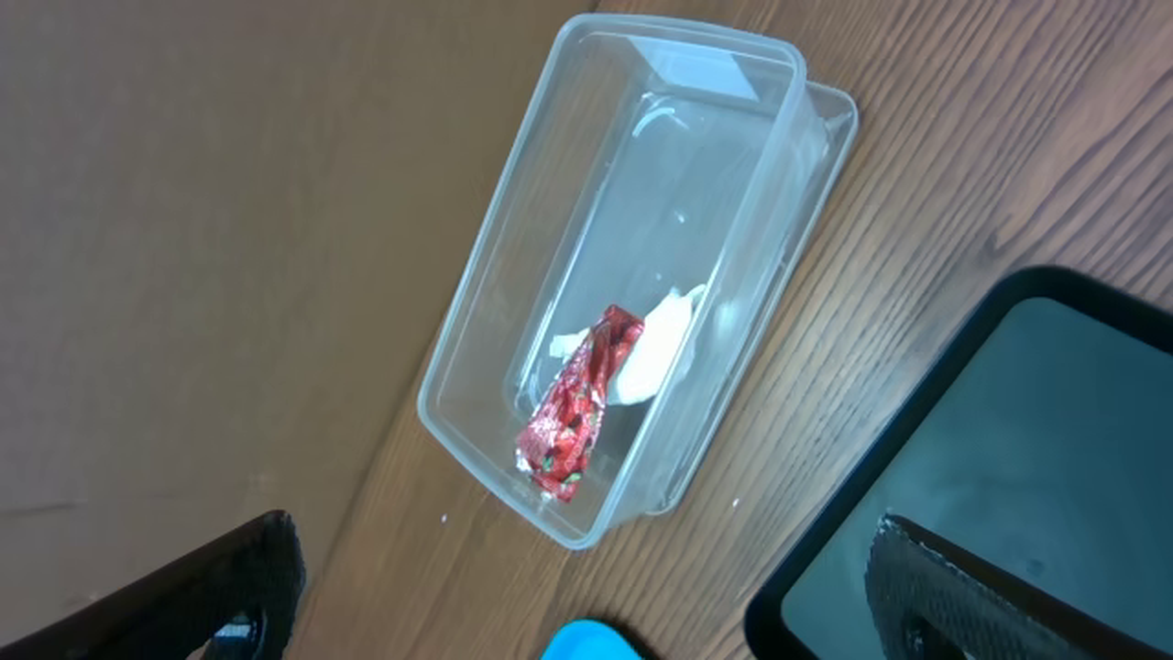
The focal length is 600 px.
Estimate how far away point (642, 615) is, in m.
0.44
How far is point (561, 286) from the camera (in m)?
0.51
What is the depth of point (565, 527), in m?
0.37
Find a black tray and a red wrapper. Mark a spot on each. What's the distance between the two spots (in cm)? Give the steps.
Black tray: pixel (1052, 283), depth ≈ 31.0 cm
Red wrapper: pixel (556, 440), depth ≈ 40.9 cm
Offset across the image ≈ 28.4 cm
Depth offset = 40.9 - 31.0 = 9.9 cm
Distance = √(offset across the image² + depth offset²) = √(28.4² + 9.9²) = 30.1 cm
